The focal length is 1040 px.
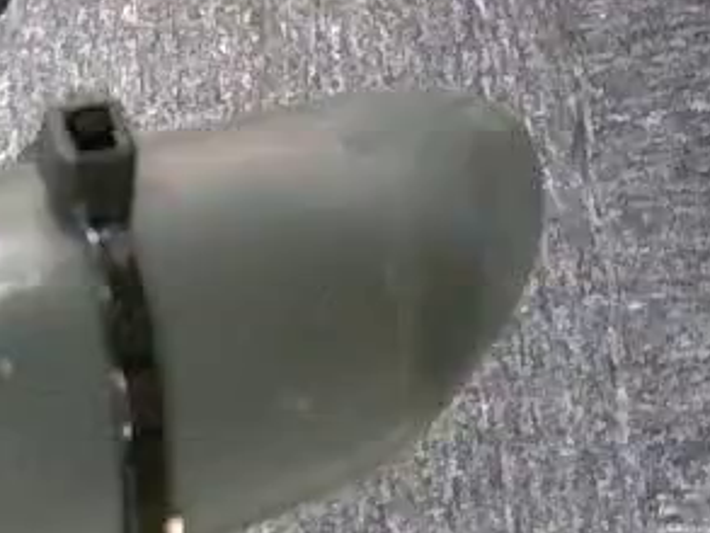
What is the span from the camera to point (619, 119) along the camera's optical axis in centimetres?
58.4

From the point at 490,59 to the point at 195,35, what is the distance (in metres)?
0.191

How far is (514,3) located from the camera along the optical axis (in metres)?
0.616

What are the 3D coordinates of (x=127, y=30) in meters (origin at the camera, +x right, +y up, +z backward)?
(-0.155, 0.161, -0.686)

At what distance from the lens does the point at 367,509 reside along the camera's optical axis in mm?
568

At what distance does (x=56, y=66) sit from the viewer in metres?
0.695

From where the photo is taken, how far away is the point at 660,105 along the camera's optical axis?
0.580 m

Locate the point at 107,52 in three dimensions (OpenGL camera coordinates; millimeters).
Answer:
(-168, 146, -685)

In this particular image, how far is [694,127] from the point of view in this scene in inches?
22.58

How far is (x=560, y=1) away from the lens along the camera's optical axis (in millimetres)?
609

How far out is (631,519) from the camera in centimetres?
53.6

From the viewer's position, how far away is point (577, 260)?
57.1 centimetres

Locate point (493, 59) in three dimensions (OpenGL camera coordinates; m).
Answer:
(0.075, 0.118, -0.612)

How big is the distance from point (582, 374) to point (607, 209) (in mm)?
87
